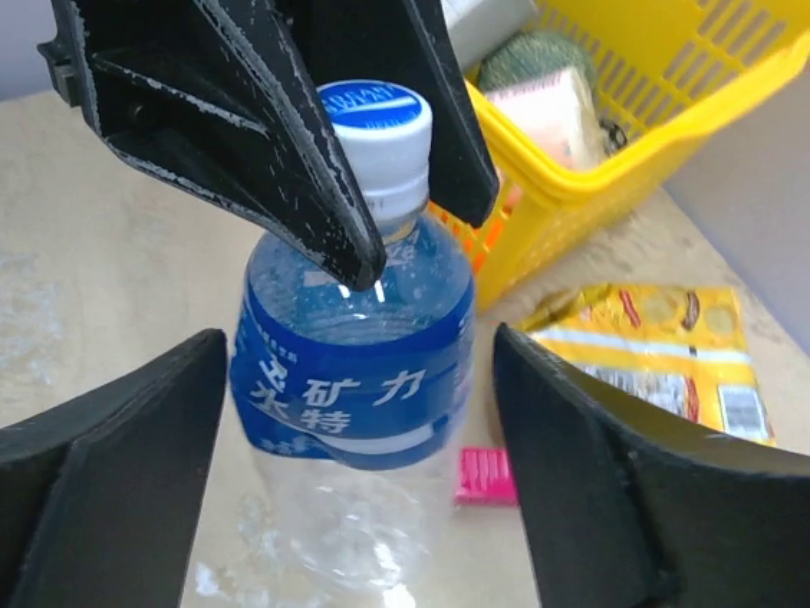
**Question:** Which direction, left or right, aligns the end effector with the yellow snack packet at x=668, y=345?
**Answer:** Right.

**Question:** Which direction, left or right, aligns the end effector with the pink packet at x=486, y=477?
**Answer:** Right.

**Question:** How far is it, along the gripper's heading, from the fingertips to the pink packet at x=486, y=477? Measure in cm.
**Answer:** Approximately 6.8 cm.

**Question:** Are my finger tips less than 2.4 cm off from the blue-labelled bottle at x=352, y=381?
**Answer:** Yes.

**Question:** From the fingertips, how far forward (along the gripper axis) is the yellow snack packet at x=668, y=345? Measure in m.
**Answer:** Approximately 0.181 m.

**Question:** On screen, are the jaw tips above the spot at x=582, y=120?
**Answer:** No.

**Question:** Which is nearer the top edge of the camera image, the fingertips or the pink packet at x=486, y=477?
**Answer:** The fingertips.

